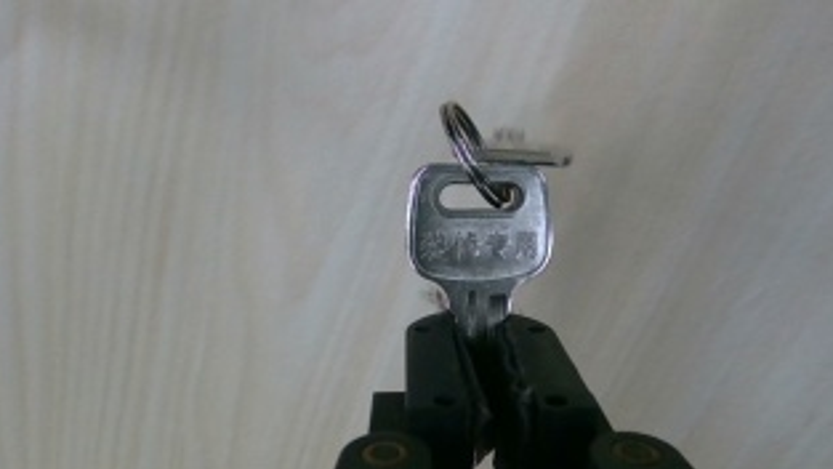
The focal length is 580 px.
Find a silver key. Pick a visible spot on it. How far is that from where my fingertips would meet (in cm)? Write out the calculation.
Where the fingertips would meet: at (480, 353), depth ≈ 11.2 cm
Silver key: at (477, 246), depth ≈ 8.9 cm
Ahead = object depth - fingertip depth = 8.9 - 11.2 = -2.3 cm
Right of the fingertips ≈ -0.3 cm
Down from the fingertips ≈ -1.8 cm
Total distance = √(ahead² + right² + down²) = √((-2.3)² + (-0.3)² + (-1.8)²) = 2.9 cm
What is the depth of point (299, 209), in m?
0.187
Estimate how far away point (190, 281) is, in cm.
20.3
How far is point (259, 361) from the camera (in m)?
0.209
